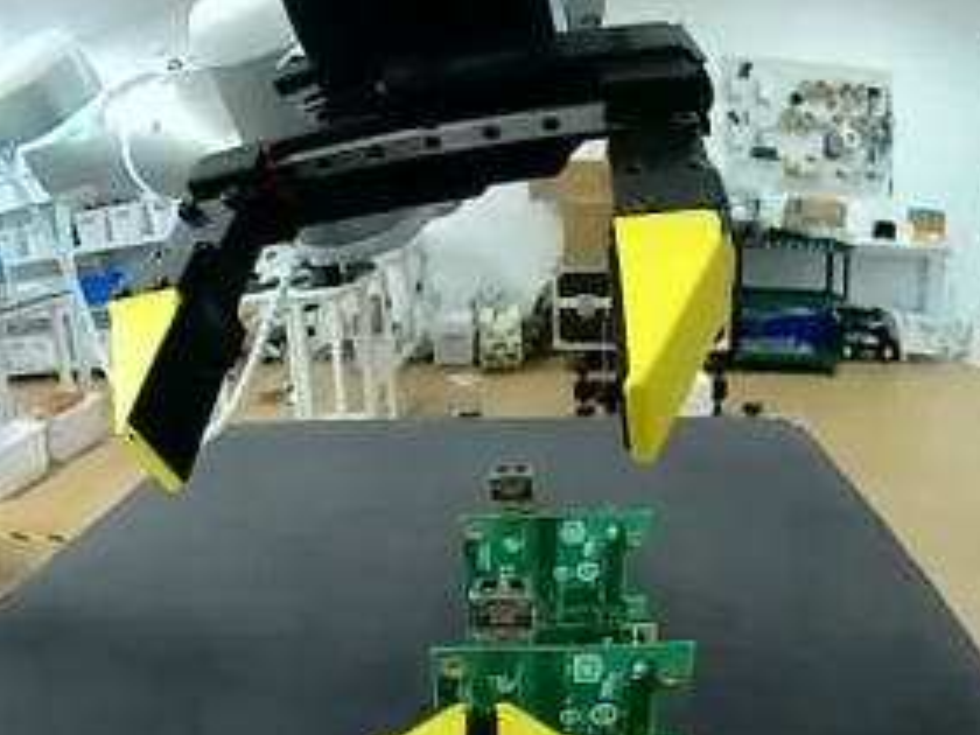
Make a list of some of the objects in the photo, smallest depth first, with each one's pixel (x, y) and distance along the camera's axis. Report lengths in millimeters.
green circuit board: [561, 575]; 252 mm
white storage box: [82, 425]; 3085 mm
cardboard box: [582, 197]; 3828 mm
cardboard box: [803, 215]; 3990 mm
white storage box: [453, 337]; 4057 mm

